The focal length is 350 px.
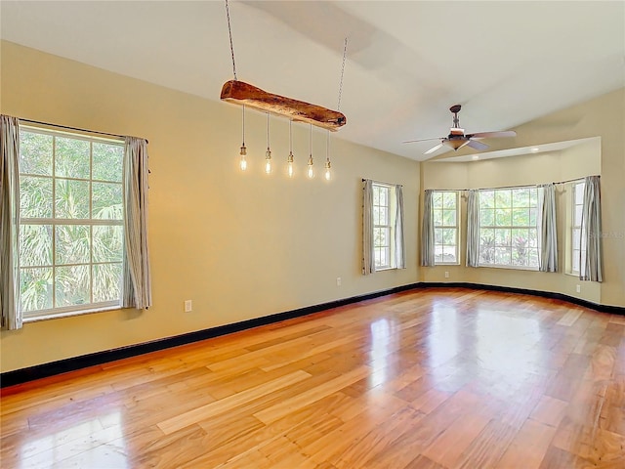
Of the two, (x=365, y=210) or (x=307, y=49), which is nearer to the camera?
(x=307, y=49)

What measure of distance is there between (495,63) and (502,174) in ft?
12.3

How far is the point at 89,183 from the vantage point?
3.48m

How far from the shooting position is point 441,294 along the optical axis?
23.5ft

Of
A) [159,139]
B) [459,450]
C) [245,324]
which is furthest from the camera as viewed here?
[245,324]

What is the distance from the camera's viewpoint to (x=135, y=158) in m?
3.56

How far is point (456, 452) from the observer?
212cm

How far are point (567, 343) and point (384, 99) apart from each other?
3793 millimetres

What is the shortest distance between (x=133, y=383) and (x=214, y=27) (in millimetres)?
3184

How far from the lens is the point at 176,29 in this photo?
10.1 ft

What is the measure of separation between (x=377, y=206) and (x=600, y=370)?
4.38 metres

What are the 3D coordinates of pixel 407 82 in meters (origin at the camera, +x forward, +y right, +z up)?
(4.50, 1.21, 1.93)

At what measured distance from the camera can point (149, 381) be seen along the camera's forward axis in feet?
10.1

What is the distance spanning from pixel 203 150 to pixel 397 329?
3.35 meters

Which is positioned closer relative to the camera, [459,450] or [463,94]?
[459,450]

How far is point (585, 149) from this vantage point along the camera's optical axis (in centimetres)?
606

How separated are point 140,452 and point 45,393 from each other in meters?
1.36

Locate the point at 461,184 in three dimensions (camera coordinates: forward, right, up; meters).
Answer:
(7.86, 3.31, 1.12)

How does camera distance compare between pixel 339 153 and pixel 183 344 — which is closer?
pixel 183 344

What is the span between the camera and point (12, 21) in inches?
108

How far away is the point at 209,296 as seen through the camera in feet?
14.0

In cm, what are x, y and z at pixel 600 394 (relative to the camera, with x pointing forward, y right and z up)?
(288, 234, -130)

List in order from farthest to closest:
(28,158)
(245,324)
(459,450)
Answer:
(245,324)
(28,158)
(459,450)
